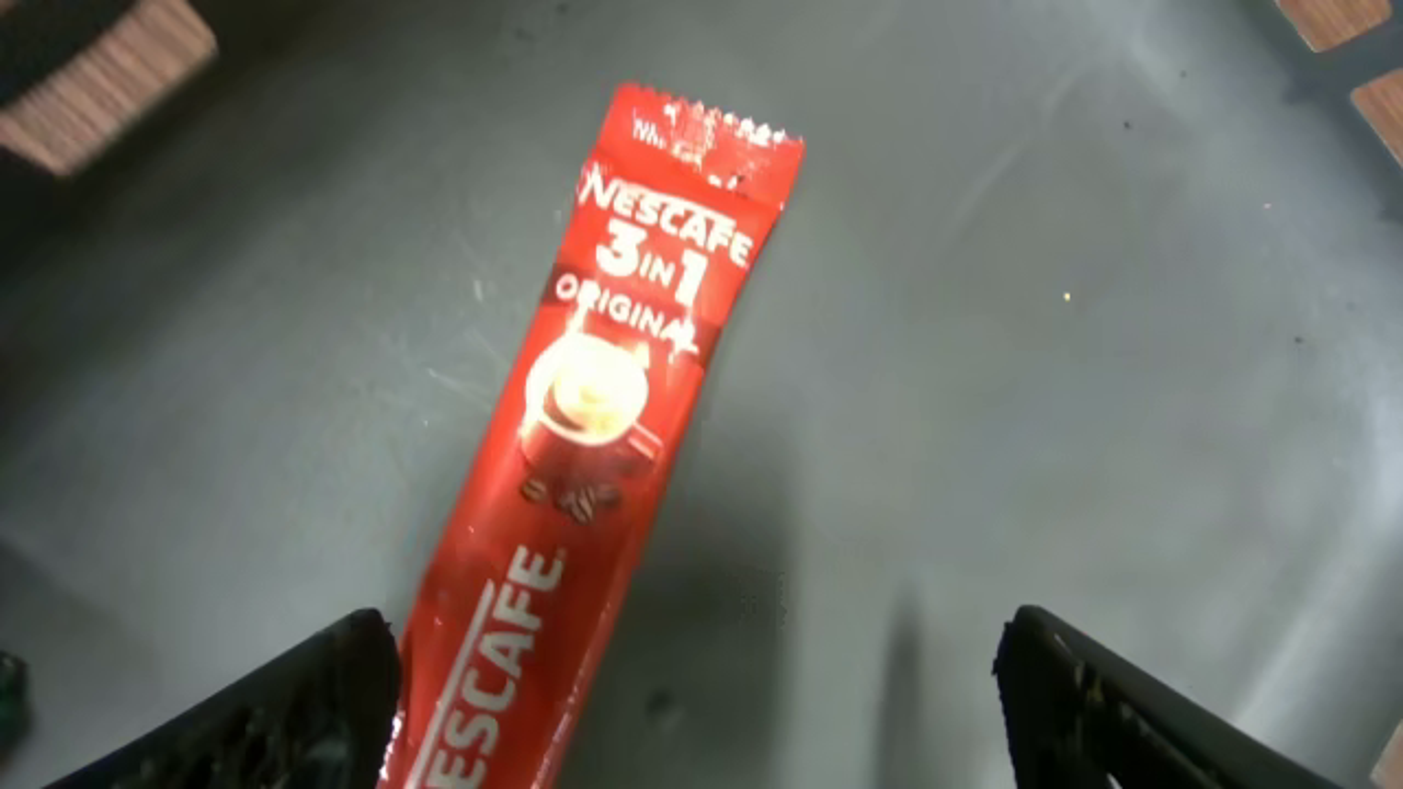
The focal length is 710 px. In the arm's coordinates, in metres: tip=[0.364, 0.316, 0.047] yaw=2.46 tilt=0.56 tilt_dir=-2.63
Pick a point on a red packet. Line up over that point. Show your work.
Red packet: at (689, 172)
Spot straight below the gripper: (657, 595)
Error right in the picture ≈ 0.004 m
Error up in the picture ≈ 0.075 m
Picture right, in the arm's axes = (cos(yaw), sin(yaw)) = (cos(2.46), sin(2.46)) = (-0.777, 0.630)
Picture up, in the arm's axes = (-sin(yaw), cos(yaw)) = (-0.630, -0.777)
Move = error right × picture right + error up × picture up = 0.004 × (-0.777, 0.630) + 0.075 × (-0.630, -0.777) = (-0.050, -0.056) m
Goal = tip + move = (0.364, 0.316) + (-0.050, -0.056) = (0.314, 0.260) m
Distance to move = √((-0.050)² + (-0.056)²) = 0.075 m
Already lined up (within 0.02 m)? 0.075 ≥ 0.02, so no
